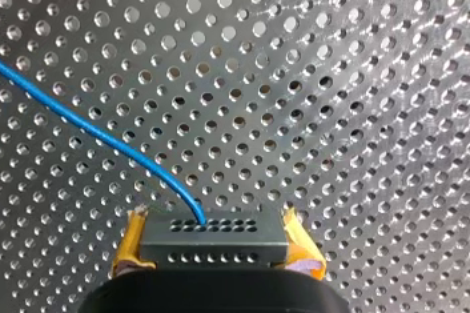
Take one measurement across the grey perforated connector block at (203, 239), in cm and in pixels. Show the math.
Physical span ~ 4.0 cm
Endpoints: (141, 239), (285, 239)
Apparent span = 285 - 141 = 144 px
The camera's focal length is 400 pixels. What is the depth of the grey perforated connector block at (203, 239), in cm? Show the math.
Distance from the camera = focal length * physical span / apparent span = 400 * 4.0 / 144 = 11.1 cm
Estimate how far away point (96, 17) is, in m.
0.26
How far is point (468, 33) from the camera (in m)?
0.26
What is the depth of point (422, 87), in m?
0.27
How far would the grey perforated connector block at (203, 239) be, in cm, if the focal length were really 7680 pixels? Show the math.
Distance from the camera = focal length * physical span / apparent span = 7680 * 4.0 / 144 = 213.3 cm
